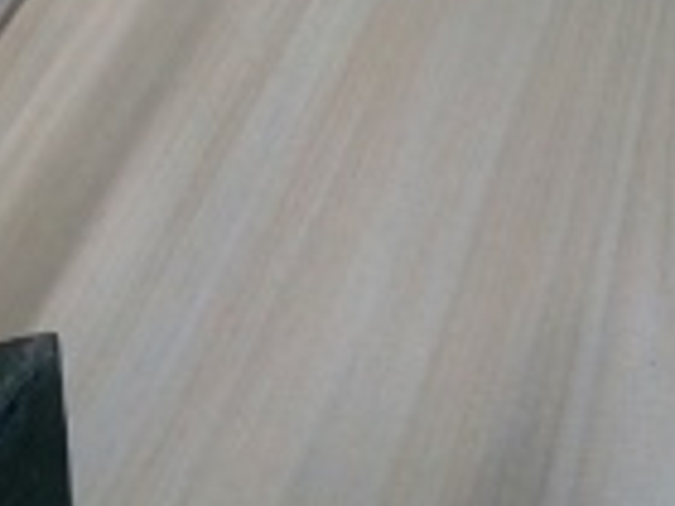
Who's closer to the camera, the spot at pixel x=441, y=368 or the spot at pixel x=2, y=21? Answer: The spot at pixel x=441, y=368.
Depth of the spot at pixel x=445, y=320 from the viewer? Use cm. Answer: Approx. 16.2 centimetres.
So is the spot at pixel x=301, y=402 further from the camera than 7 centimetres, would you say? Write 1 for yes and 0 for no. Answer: 1
